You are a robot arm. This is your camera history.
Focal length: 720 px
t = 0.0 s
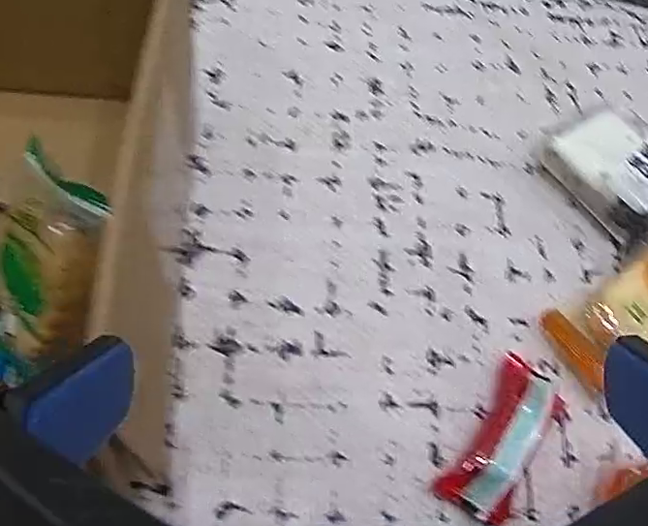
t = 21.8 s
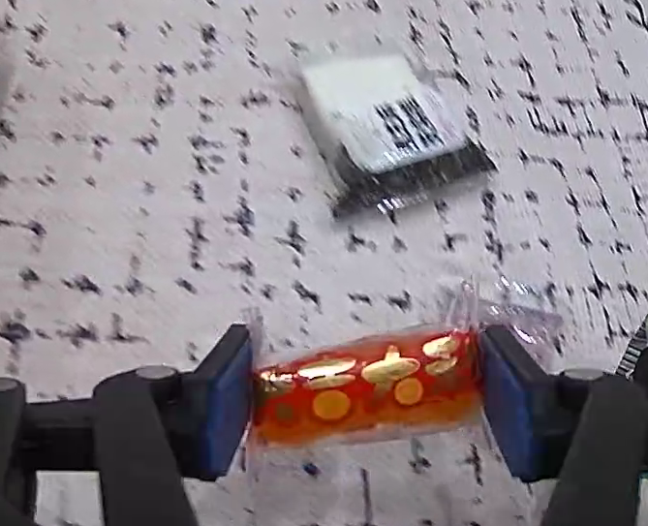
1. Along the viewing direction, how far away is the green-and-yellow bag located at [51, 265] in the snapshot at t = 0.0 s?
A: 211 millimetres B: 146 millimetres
A
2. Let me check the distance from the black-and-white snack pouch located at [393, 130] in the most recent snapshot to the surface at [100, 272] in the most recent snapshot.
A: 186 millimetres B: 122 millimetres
B
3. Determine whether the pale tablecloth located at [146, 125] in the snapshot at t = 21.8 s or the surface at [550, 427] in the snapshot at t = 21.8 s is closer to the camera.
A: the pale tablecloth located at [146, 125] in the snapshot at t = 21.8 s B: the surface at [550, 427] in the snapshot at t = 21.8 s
B
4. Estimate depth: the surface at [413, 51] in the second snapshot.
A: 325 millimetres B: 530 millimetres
A
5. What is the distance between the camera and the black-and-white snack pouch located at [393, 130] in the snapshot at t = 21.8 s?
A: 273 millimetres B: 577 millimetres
A
